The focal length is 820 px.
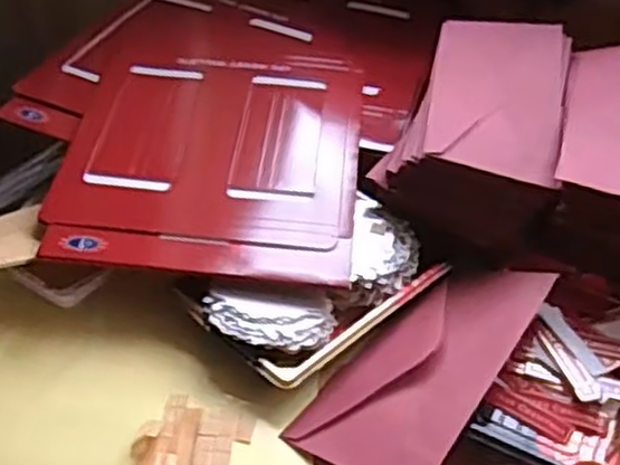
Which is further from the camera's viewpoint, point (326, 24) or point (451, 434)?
point (326, 24)

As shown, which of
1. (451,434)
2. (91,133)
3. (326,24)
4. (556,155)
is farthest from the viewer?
(326,24)

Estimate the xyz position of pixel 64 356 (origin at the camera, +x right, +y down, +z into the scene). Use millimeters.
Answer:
(-152, 77, 506)

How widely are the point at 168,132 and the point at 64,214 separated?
0.10 metres

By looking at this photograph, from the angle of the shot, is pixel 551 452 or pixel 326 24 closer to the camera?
pixel 551 452

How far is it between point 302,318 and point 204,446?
0.10 m

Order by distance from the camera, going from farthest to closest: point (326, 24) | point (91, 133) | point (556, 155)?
point (326, 24), point (91, 133), point (556, 155)

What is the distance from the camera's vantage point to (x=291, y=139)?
1.988 ft

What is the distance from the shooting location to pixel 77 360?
0.51 meters

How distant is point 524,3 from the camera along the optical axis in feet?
2.49

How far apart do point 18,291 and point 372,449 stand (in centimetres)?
25.5

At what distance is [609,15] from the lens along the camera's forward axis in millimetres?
727

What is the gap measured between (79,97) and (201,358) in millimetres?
253

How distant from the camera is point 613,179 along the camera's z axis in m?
0.52

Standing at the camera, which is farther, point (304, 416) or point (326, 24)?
point (326, 24)

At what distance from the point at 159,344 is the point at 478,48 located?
330mm

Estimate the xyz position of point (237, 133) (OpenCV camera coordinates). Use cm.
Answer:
(-5.4, -7.3, 60.6)

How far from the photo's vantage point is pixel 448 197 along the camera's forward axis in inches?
22.49

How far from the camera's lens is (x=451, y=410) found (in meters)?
0.45

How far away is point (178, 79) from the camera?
2.132 ft

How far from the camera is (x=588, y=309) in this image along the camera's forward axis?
53.2cm

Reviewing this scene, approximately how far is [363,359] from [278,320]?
0.06m

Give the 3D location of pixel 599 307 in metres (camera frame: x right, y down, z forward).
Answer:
(0.190, 0.050, 0.533)
